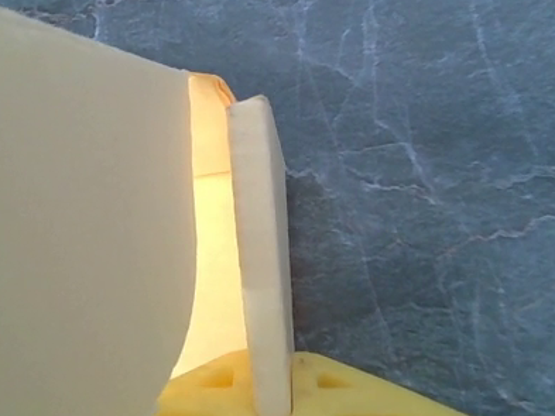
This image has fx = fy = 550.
The surface at x=271, y=246 — depth?
(1) 2 centimetres
(2) 1 centimetre
(3) 8 centimetres
(4) 4 centimetres
-> 3
Compute the depth of the surface at x=129, y=20 in camera coordinates.
(1) 24 centimetres
(2) 14 centimetres
-> 2
distance from camera to the surface at x=545, y=353?
(1) 40 centimetres
(2) 11 centimetres
(3) 21 centimetres
-> 2
Would you say the surface at x=253, y=175 lies more than 5 centimetres from where the camera is?
(1) Yes
(2) No
-> 1
Which is nearer to us in this shot, the surface at x=212, y=192 or the surface at x=43, y=19?
(1) the surface at x=212, y=192
(2) the surface at x=43, y=19
-> 1
In this picture, how far from the camera is the surface at x=376, y=83?
(1) 12 centimetres
(2) 36 centimetres
(3) 21 centimetres
(4) 7 centimetres
-> 1
